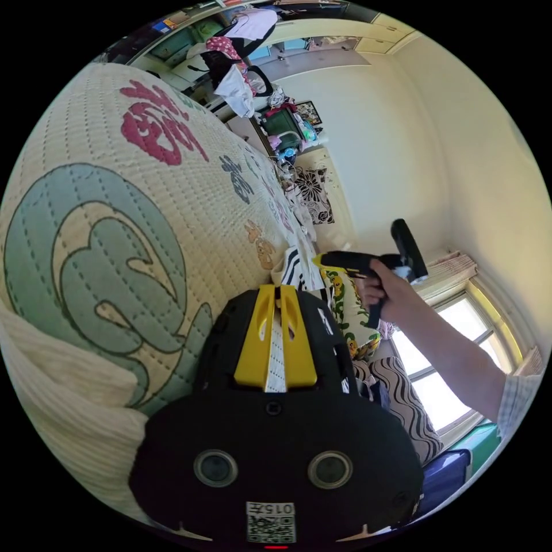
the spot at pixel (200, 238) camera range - 10.0 centimeters.
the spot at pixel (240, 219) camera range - 16.8 centimeters.
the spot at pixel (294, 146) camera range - 119.0 centimeters.
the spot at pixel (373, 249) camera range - 206.0 centimeters.
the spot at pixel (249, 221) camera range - 19.3 centimeters.
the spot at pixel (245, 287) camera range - 13.1 centimeters.
